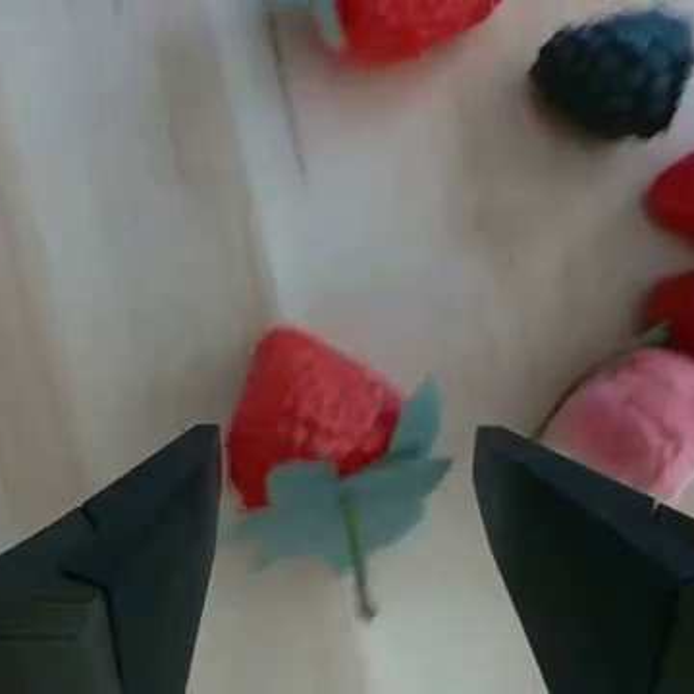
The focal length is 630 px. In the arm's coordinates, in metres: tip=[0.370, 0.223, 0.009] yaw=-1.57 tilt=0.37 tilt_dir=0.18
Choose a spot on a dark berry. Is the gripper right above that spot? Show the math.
Dark berry: pixel (617, 70)
Where the gripper would land: (366, 452)
Offset right in the picture: about 0.045 m
Offset up in the picture: about 0.070 m
Picture right, in the arm's axes = (cos(yaw), sin(yaw)) = (cos(-1.57), sin(-1.57)) = (0.001, -1.000)
Picture up, in the arm's axes = (-sin(yaw), cos(yaw)) = (1.000, 0.001)
Move = offset right * picture right + offset up * picture up = 0.045 * (0.001, -1.000) + 0.070 * (1.000, 0.001) = (0.070, -0.045) m
Target = tip + move = (0.370, 0.223) + (0.070, -0.045) = (0.440, 0.178) m
Length of the move = sqrt(0.070^2 + (-0.045)^2) = 0.083 m
Lined up (within 0.02 m)? 0.083 >= 0.02, so no
